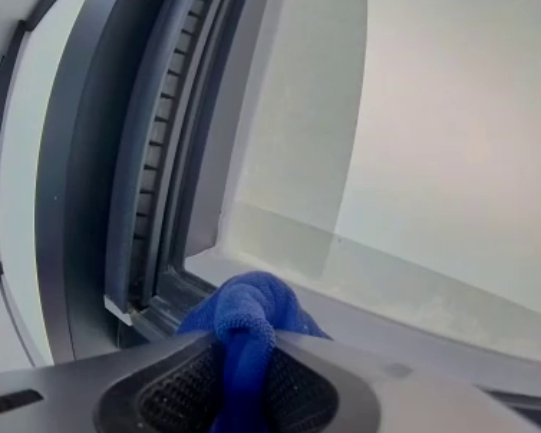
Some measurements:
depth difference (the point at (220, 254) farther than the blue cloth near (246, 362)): 4 inches
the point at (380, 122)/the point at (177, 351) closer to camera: the point at (177, 351)
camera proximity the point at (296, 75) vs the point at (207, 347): the point at (207, 347)
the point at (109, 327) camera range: 5 inches
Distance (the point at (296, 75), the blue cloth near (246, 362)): 8 inches
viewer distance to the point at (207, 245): 7 inches
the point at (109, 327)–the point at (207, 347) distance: 5 inches
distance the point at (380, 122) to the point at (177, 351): 7 inches
